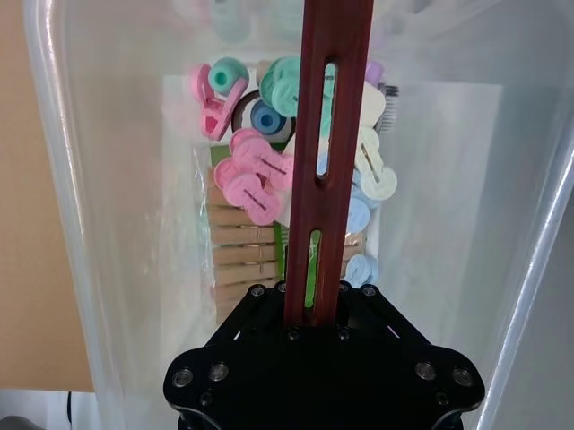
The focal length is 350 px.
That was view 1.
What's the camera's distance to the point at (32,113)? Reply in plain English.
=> The depth is 13.3 inches.
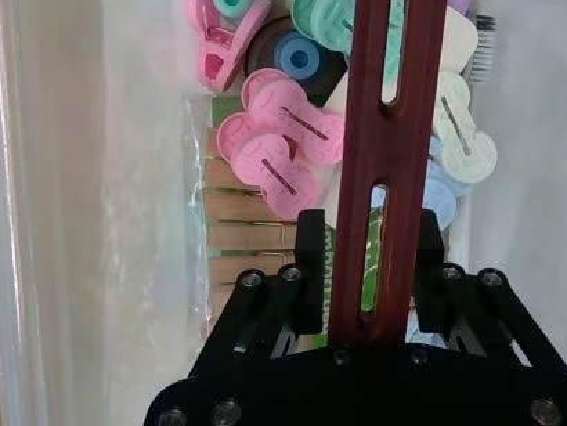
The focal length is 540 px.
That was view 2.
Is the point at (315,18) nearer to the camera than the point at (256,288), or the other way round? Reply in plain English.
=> The point at (256,288) is nearer.
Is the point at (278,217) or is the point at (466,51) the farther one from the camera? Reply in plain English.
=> The farther one is the point at (278,217).
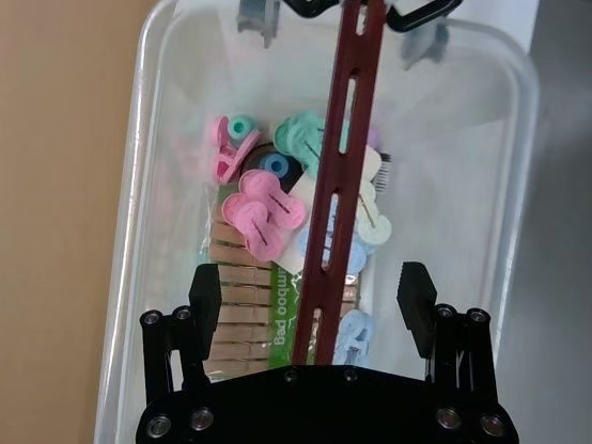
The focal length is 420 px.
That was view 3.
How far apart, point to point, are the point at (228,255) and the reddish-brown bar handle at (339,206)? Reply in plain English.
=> approx 5.7 inches
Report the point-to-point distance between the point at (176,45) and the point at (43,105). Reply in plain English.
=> That's roughly 8.6 inches.
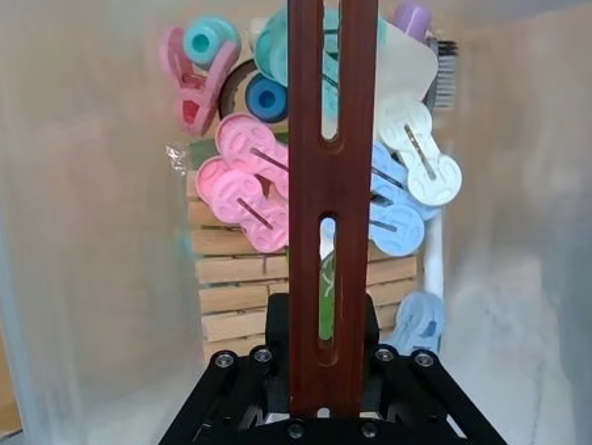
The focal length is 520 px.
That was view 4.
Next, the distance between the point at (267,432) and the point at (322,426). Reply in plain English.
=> ~0.5 inches
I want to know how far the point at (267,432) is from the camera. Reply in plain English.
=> It's about 4.7 inches away.
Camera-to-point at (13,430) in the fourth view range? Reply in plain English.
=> Estimated at 18.4 inches.
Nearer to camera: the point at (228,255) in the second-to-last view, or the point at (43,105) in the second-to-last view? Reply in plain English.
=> The point at (228,255) in the second-to-last view sits closer.
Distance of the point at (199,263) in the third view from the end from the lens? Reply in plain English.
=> Looks like 10.7 inches.
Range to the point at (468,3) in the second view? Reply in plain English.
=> The camera is 8.5 inches from the point at (468,3) in the second view.
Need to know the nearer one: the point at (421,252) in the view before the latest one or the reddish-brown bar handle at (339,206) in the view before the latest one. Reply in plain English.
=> It looks like the reddish-brown bar handle at (339,206) in the view before the latest one is nearer.
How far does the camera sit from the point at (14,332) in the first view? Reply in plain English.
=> Depth: 15.4 inches.
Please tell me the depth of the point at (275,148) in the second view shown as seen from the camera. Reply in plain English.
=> Around 8.4 inches.
